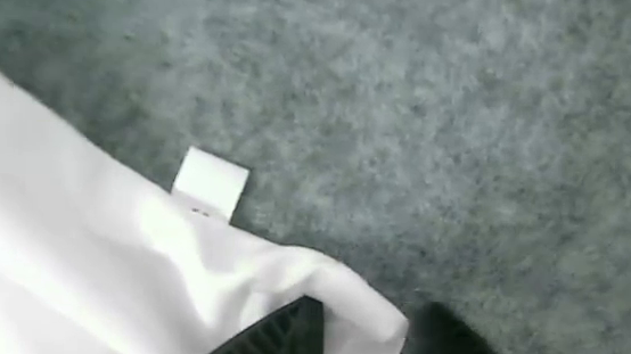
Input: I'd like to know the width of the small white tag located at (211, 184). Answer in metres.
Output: Around 0.014 m across.
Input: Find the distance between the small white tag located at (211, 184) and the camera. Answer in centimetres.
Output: It's 11.3 cm away.
